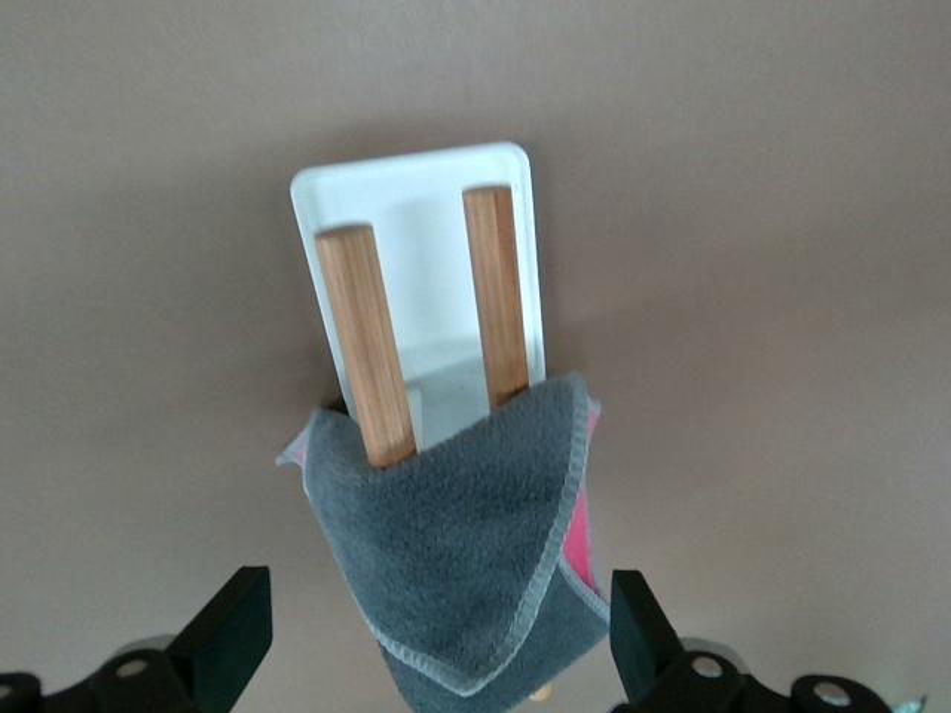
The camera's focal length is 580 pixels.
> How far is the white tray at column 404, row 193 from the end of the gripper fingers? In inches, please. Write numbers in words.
Seven inches
